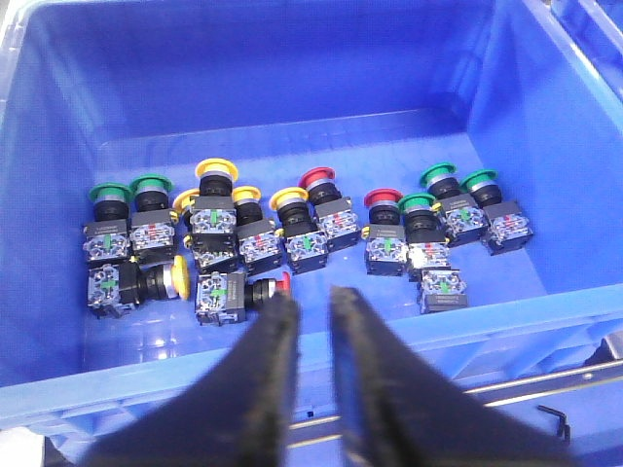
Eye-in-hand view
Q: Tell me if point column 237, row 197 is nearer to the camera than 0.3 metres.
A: No.
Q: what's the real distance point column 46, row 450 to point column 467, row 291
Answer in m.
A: 0.352 metres.
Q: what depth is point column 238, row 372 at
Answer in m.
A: 0.078 metres.
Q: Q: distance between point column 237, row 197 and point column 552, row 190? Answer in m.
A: 0.276 metres.
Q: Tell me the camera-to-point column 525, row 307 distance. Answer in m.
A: 0.252 metres.
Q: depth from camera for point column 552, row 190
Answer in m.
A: 0.406 metres.
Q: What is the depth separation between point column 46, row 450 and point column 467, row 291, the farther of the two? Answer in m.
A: 0.097 metres.
